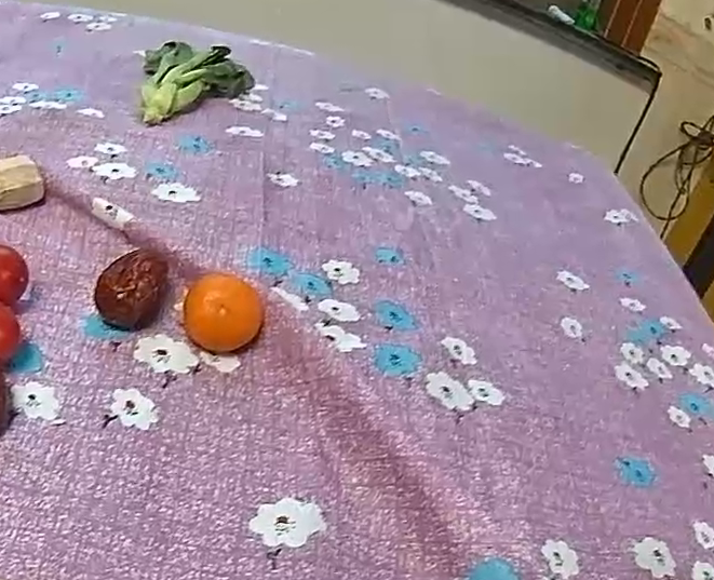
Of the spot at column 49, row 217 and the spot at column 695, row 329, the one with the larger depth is the spot at column 695, row 329.
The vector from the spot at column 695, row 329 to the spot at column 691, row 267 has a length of 109.7 cm.
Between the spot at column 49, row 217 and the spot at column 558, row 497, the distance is 29.2 cm.
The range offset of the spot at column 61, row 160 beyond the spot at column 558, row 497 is 10.2 cm.
